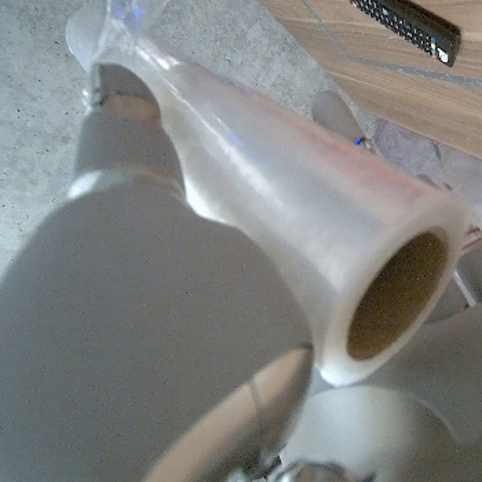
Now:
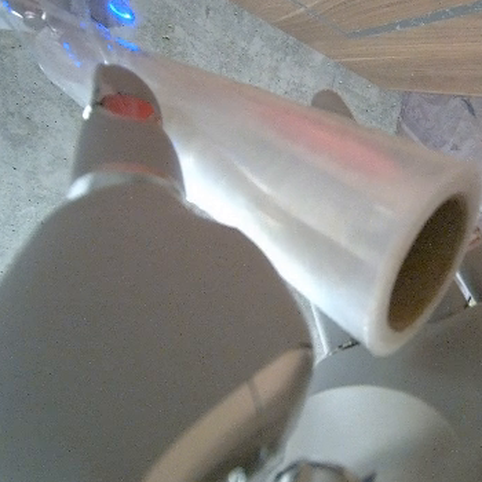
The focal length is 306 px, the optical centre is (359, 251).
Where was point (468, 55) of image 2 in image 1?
[450, 112]
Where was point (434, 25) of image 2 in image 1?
[431, 80]
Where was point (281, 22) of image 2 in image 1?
[287, 21]
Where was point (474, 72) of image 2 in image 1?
[450, 125]
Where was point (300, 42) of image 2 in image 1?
[299, 43]
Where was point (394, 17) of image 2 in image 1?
[400, 61]
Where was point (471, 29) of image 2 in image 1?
[460, 95]
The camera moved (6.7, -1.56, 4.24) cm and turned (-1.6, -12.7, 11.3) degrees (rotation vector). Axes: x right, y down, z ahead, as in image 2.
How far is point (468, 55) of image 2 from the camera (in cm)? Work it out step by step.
Same point in image 1: (450, 112)
Lens distortion: small, but non-square pixels can throw off triangulation
Depth by eye ~ 46.4 cm
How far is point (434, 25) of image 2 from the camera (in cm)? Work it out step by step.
Same point in image 1: (431, 80)
Lens distortion: small, but non-square pixels can throw off triangulation
Depth by eye ~ 41.2 cm
